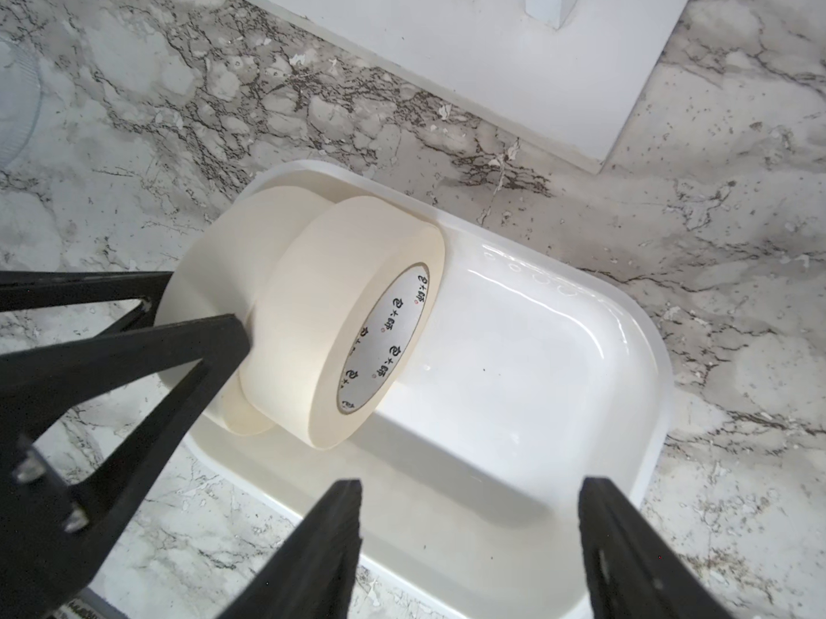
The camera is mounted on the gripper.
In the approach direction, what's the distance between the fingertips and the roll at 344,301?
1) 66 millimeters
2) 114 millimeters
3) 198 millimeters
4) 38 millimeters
1)
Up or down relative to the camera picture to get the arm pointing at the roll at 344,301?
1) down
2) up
2)
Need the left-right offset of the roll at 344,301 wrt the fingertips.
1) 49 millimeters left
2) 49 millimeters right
1)
